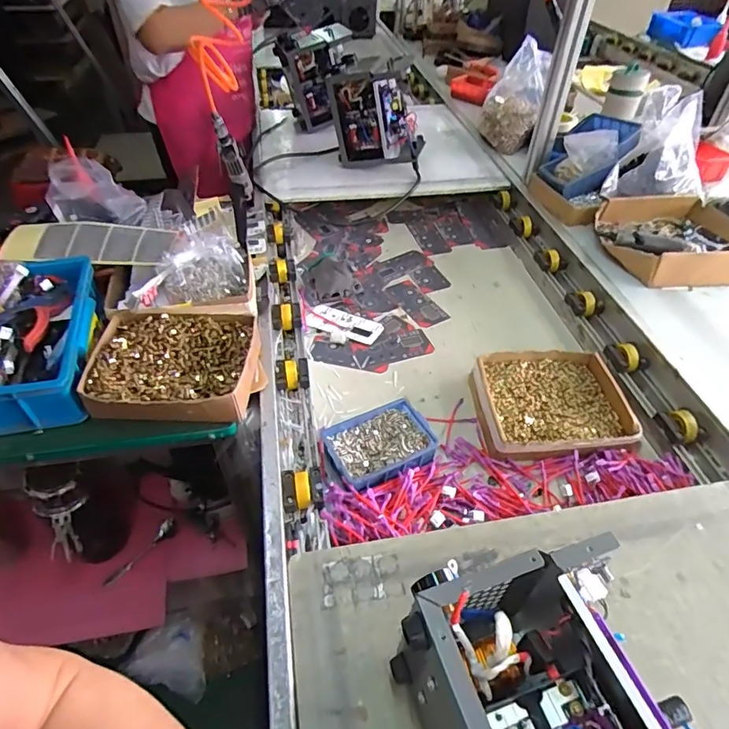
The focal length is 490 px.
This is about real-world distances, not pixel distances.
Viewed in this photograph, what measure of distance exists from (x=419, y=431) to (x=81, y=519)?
0.66 meters

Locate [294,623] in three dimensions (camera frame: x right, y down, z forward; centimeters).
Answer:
(-7.1, 26.3, 50.0)

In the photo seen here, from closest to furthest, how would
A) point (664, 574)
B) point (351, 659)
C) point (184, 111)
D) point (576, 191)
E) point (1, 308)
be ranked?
1. point (351, 659)
2. point (664, 574)
3. point (1, 308)
4. point (576, 191)
5. point (184, 111)

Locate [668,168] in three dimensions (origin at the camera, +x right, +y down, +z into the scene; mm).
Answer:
(622, -400, 1007)

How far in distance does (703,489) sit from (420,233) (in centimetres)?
81.0

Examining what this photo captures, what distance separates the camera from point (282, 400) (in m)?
0.76

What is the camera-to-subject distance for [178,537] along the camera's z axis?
3.131 feet

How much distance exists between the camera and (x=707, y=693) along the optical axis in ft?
1.51

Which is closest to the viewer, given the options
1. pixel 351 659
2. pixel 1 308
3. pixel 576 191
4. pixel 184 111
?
pixel 351 659

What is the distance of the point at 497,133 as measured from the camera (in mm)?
1310

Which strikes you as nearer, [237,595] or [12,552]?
[12,552]

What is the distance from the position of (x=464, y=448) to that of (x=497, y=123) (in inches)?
37.90

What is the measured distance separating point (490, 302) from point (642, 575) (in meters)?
0.60

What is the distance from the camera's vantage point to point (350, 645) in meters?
0.49

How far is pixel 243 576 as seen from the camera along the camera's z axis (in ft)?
3.53

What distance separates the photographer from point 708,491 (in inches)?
24.22

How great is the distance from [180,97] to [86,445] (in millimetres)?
999

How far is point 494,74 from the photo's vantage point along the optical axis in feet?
5.33

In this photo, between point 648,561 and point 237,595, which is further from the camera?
point 237,595

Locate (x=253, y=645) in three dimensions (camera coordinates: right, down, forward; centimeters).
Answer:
(-25.6, 65.2, 114.1)

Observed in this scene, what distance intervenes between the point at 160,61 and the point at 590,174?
1.08 metres

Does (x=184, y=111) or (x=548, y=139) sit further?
(x=184, y=111)

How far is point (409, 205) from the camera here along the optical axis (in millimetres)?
1258
